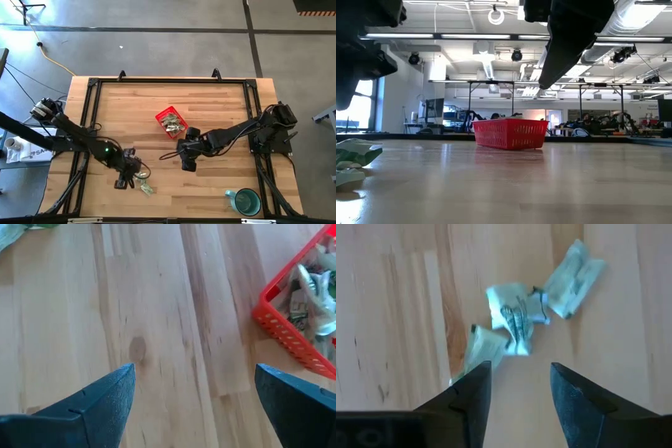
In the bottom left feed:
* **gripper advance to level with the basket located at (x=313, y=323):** 7.6 cm
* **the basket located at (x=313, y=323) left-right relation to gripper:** right
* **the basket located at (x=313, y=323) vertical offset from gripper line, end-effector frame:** 0.4 cm up
